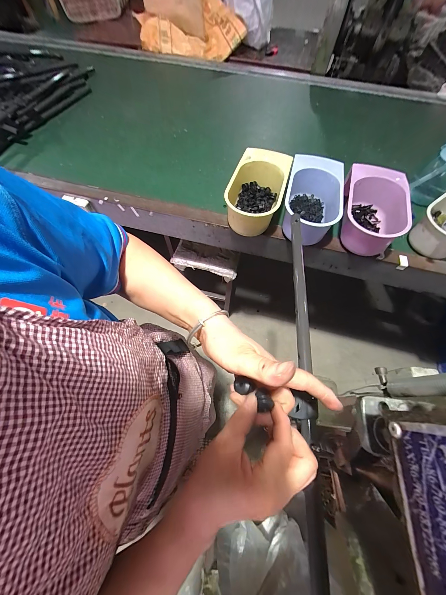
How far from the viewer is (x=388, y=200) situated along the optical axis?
2.051 feet

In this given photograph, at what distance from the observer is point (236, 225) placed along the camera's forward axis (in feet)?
1.853

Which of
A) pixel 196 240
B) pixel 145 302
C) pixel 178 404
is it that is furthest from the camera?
pixel 196 240

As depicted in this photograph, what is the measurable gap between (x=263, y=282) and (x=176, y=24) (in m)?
1.179

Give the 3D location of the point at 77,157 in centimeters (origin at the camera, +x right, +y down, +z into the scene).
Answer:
(-50.4, -48.2, 75.5)

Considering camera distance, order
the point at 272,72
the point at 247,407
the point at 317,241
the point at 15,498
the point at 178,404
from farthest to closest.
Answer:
the point at 272,72, the point at 317,241, the point at 178,404, the point at 247,407, the point at 15,498

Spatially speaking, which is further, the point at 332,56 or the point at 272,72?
the point at 332,56

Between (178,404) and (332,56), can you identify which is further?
(332,56)

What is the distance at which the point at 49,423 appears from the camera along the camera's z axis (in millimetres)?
135

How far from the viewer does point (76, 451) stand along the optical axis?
156 millimetres

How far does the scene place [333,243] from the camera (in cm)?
60.0

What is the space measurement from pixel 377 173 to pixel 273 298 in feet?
3.031

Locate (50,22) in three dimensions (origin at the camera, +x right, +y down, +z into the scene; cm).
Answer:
(-107.6, -171.7, 136.3)

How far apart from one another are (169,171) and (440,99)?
3.821ft

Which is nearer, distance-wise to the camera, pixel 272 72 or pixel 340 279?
pixel 272 72

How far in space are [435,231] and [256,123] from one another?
2.197ft

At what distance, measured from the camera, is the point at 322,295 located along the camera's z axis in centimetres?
123.5

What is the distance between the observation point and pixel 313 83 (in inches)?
34.62

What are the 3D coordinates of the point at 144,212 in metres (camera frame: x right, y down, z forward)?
(-0.233, -0.252, 0.648)

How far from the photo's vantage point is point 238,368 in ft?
0.663

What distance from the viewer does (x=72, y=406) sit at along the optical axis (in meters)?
0.153

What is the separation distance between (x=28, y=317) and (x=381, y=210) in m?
0.830

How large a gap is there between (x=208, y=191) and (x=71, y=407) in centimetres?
73.0
